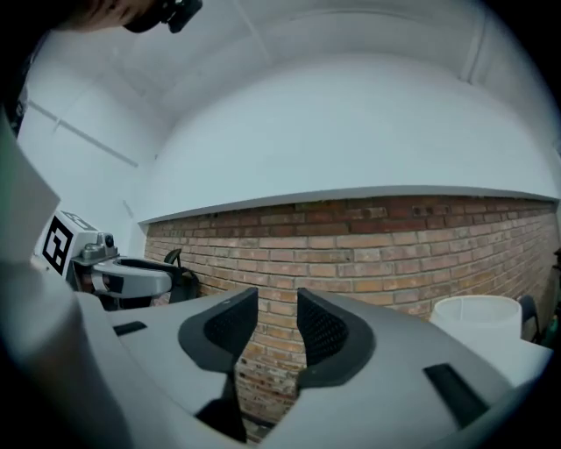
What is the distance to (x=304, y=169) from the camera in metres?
0.50

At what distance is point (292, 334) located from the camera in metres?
0.49

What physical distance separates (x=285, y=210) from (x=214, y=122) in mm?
1050

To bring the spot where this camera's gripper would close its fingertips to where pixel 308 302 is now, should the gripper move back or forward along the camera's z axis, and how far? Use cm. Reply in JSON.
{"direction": "back", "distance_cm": 2.0}

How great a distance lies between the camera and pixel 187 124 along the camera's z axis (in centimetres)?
124.2

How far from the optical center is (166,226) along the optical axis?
1.04 metres

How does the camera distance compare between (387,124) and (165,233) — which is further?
(165,233)

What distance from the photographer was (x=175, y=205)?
78.7cm

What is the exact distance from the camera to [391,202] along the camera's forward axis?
0.49 metres

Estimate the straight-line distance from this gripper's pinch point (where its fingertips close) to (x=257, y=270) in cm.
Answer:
55.5

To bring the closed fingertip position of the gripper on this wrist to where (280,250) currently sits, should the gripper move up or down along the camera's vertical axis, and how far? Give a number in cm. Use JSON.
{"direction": "down", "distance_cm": 7.0}

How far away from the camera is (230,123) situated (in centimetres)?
81.3

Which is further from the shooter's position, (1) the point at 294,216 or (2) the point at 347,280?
(1) the point at 294,216

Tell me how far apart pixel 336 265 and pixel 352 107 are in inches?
30.84

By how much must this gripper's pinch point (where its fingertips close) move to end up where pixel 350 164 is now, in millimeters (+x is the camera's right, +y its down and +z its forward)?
(273, -277, 338)

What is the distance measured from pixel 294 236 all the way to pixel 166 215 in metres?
0.94

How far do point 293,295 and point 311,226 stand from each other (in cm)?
31.6

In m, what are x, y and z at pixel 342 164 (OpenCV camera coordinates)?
(0.238, -0.226, 0.455)

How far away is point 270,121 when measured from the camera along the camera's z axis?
659 mm

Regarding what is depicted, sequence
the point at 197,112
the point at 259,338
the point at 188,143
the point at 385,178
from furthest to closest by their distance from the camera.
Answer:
the point at 197,112, the point at 188,143, the point at 259,338, the point at 385,178

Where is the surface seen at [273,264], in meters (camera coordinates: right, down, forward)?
(-0.027, 0.189, 0.603)

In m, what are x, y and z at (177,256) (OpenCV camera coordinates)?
(-0.564, 0.181, 0.620)

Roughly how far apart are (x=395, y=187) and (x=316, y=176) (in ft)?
0.98

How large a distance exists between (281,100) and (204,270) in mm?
1205

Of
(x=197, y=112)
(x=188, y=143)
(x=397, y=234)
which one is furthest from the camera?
(x=197, y=112)

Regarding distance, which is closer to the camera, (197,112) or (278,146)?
(278,146)

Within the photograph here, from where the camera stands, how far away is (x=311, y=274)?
535 mm
